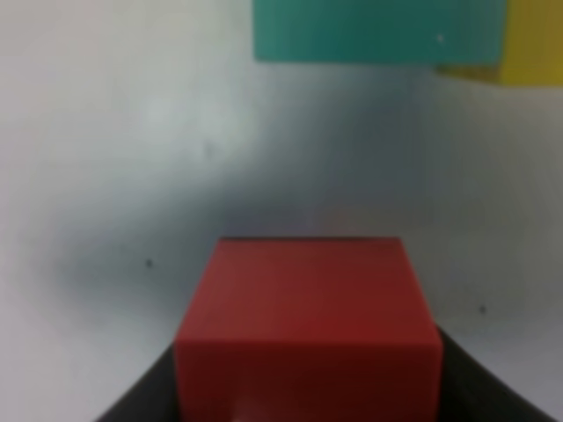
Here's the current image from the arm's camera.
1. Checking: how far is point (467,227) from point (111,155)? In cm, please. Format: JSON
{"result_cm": 9.1}
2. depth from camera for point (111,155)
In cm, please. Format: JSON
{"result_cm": 13.4}
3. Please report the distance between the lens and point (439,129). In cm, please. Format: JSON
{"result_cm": 12.9}
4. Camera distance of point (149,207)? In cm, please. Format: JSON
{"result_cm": 13.7}
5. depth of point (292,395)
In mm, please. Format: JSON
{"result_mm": 86}
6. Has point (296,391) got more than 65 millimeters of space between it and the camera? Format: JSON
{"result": true}
